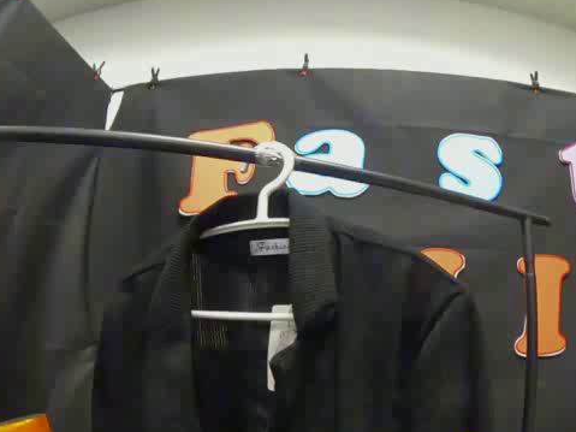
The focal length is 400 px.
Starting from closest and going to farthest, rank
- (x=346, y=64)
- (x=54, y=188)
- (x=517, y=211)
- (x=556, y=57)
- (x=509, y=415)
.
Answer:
(x=517, y=211) → (x=509, y=415) → (x=54, y=188) → (x=346, y=64) → (x=556, y=57)

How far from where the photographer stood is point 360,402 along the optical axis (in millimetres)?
271

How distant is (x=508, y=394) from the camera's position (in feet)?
2.22

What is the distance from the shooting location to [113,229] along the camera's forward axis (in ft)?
3.42

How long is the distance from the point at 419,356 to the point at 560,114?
1301 millimetres

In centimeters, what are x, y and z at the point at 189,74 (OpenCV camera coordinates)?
(-39.8, -62.9, 137.4)

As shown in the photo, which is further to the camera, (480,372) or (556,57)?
(556,57)

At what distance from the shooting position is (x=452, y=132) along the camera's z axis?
1.09 m

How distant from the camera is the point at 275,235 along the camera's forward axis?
0.38m

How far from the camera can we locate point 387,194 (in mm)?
1010

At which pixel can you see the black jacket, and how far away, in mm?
[318,397], 282 mm

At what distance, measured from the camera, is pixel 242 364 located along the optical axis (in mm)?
361

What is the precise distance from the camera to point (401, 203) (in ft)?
3.23

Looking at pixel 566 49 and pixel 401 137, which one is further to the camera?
pixel 566 49

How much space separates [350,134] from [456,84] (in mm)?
461

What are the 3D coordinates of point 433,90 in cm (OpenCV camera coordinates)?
(46.8, -50.0, 118.2)

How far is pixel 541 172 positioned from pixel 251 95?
0.97 m

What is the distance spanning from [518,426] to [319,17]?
2.17 meters

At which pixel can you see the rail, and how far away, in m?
(378, 179), 0.448 m
